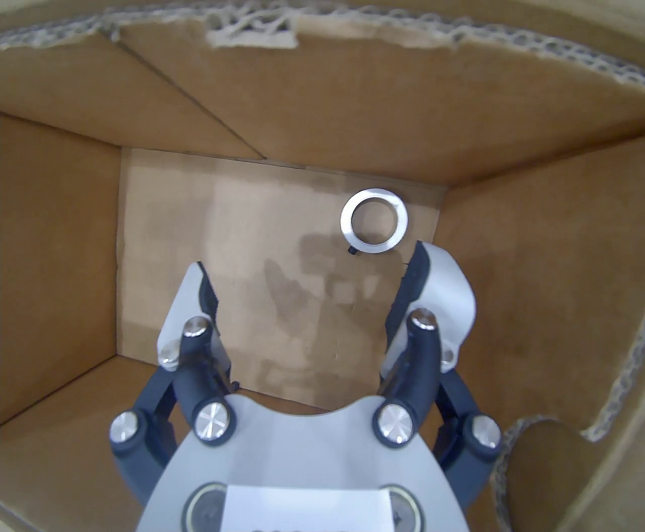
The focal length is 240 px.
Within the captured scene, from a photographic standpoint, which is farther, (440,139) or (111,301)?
(111,301)

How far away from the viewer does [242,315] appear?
0.738 feet

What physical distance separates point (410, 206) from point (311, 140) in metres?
0.102

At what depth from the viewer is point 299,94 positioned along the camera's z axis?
0.079 metres

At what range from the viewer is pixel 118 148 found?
213 mm

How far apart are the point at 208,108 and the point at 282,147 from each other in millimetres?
54

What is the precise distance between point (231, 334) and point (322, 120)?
0.668ft

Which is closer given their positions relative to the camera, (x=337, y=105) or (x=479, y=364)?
(x=337, y=105)

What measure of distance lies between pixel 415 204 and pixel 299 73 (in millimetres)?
149

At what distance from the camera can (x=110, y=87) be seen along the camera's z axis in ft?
0.301

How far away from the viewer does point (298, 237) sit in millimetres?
206

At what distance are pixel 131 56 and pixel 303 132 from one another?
71 millimetres

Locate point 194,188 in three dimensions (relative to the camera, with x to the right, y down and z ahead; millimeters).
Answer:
(-105, -61, 212)

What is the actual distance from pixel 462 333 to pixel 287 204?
0.160 meters

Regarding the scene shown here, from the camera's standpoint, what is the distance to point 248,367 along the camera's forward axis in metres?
0.233

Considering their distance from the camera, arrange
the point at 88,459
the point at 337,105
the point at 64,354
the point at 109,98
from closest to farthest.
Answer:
the point at 337,105 → the point at 109,98 → the point at 88,459 → the point at 64,354

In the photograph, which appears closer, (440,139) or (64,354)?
(440,139)

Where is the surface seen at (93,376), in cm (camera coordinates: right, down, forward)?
(-20.6, 11.3, 21.5)

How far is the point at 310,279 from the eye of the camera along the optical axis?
21.0 cm

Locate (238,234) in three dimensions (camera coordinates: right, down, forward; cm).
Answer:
(-6.6, -2.0, 21.3)

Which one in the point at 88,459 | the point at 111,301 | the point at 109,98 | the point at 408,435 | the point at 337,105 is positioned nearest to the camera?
the point at 408,435

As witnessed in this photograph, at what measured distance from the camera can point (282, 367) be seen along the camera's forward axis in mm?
228

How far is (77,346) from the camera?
20.4 centimetres
